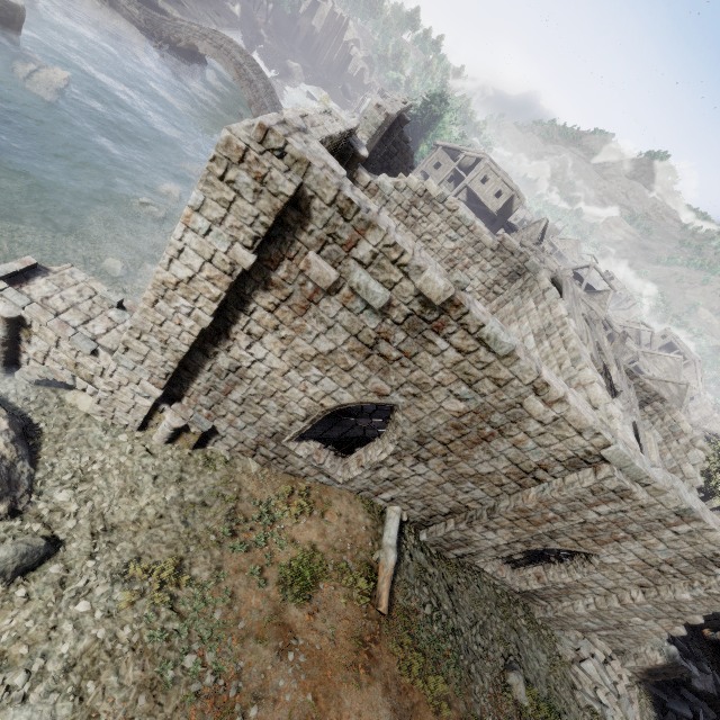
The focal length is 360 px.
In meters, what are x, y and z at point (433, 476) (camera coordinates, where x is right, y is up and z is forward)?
(1.90, -3.01, 9.30)

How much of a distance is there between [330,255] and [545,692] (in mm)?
13366

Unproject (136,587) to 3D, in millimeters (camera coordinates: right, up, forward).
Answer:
(-4597, -4689, 7410)

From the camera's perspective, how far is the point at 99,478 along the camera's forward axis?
8.81 metres

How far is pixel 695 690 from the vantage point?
1380 cm

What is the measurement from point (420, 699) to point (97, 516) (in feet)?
26.5

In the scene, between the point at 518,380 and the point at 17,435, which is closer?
the point at 518,380

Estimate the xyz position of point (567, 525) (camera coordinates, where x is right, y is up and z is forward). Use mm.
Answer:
(5495, -4393, 9531)

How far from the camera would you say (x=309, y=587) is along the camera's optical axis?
26.4 feet

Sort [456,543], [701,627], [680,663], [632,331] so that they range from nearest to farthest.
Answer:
[456,543] < [680,663] < [701,627] < [632,331]

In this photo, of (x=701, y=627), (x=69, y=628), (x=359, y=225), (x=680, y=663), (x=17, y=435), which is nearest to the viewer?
(x=359, y=225)

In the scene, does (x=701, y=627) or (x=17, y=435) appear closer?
(x=17, y=435)

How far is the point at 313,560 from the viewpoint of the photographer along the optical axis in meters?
8.34

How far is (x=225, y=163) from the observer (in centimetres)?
554

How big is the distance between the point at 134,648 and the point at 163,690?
0.92 metres

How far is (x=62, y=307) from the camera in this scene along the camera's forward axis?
9141 mm

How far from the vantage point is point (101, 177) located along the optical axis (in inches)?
747

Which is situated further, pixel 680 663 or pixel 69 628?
pixel 680 663

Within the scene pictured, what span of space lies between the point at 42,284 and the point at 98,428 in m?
3.96

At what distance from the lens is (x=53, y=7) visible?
26.2m

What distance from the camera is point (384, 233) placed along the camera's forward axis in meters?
5.98

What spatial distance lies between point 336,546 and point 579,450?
20.1 feet

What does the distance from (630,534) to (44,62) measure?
113ft
